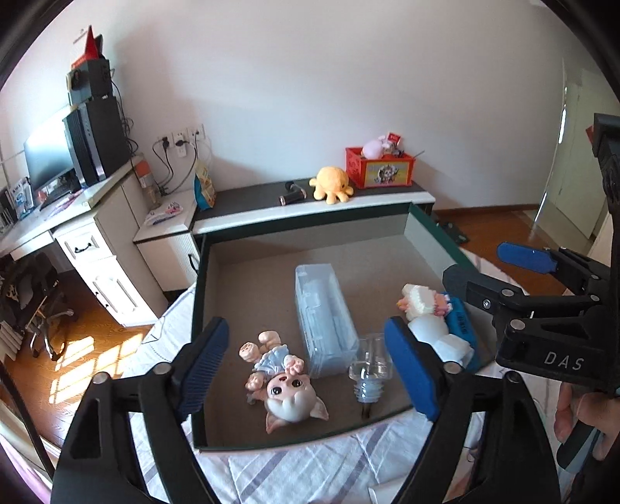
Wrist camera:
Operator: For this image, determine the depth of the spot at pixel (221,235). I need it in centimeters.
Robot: around 27.1 centimeters
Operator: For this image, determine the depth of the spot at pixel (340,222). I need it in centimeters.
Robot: around 30.1 centimeters
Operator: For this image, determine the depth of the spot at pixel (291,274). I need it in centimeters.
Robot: around 28.4 centimeters
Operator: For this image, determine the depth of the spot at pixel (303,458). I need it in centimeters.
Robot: around 13.6 centimeters
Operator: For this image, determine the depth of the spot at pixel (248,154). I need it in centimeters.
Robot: around 112.1 centimeters
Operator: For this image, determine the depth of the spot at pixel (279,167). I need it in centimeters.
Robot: around 120.5 centimeters
